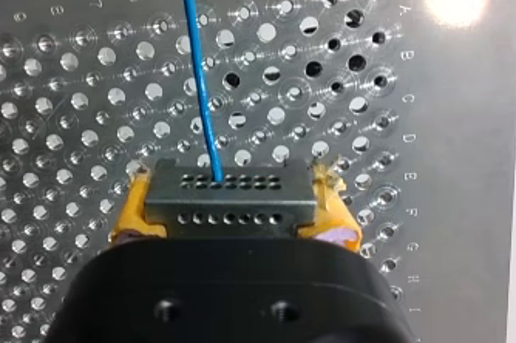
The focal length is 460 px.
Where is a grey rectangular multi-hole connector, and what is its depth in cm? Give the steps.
Pixel: (260, 204)
Opposite edges: (147, 198), (314, 198)
Span in pixels = 314 − 147 = 167 px
Actual span ≈ 4.2 cm
Depth = focal length × actual span ÷ span in pixels = 460 × 4.2 ÷ 167 = 11.6 cm
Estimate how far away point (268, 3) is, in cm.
21.7
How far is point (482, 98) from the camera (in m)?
0.221
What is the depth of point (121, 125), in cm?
24.6
